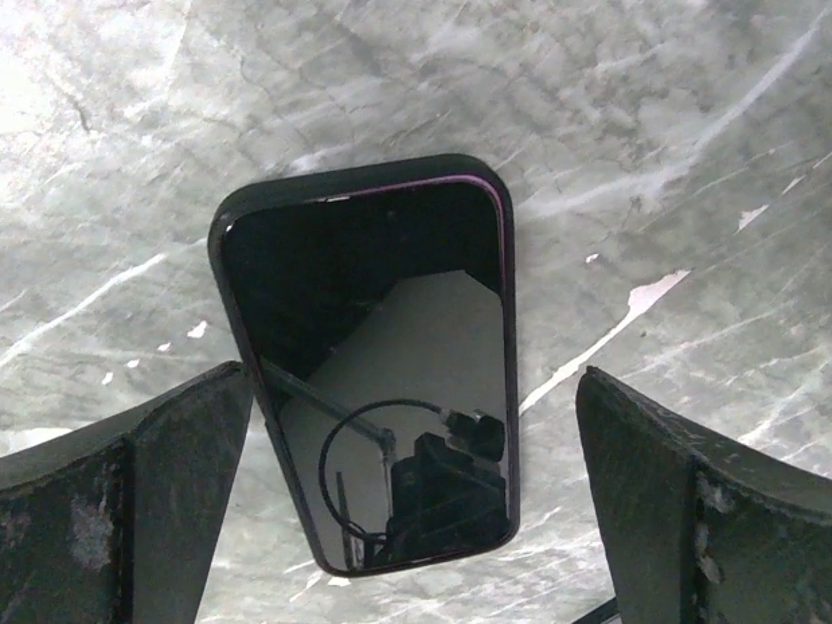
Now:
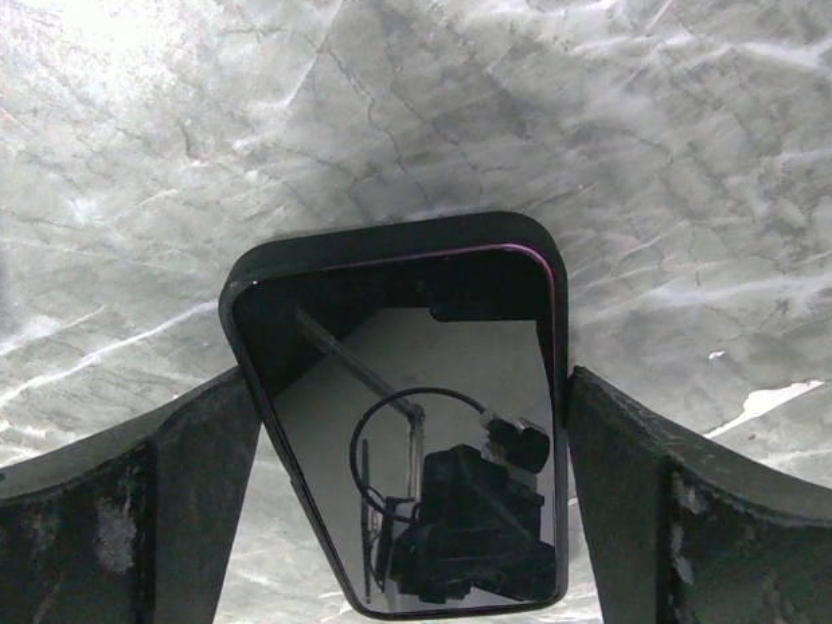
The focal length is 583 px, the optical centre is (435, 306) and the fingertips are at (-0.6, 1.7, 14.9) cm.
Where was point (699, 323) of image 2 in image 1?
[570, 229]
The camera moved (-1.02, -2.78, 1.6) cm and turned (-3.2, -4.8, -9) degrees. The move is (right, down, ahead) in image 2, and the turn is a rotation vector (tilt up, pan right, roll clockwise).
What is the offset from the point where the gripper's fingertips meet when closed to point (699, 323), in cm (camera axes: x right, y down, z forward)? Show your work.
In image 1: (570, 229)
Lens distortion: small
Without the rotation = (570, 229) rotated by (3.2, 4.8, 9) degrees = (637, 220)
Disparity in y = 220 − 323 = -103 px
Pixels from centre = 220 − 306 = -86 px
Depth = (focal length × move down − pixels from centre × move ahead) ÷ disparity = (583 × (-2.78) − (-86) × 1.6) ÷ (-103) = (-1620.74 − (-137.6)) ÷ (-103) = -1483.14 ÷ (-103) = 14.4 cm
Right of the camera = (x − centre x) × depth ÷ focal length = (699 − 435) × 14.4 ÷ 583 = 6.5 cm
Down from the camera = (y − centre y) × depth ÷ focal length = (323 − 306) × 14.4 ÷ 583 = 0.4 cm
From the fingertips = (right, down, depth) − fingertips = (6.5, 0.4, 14.4) − (-0.6, 1.7, 14.9) = (7.1, -1.3, -0.5) cm
Between the fingers? no
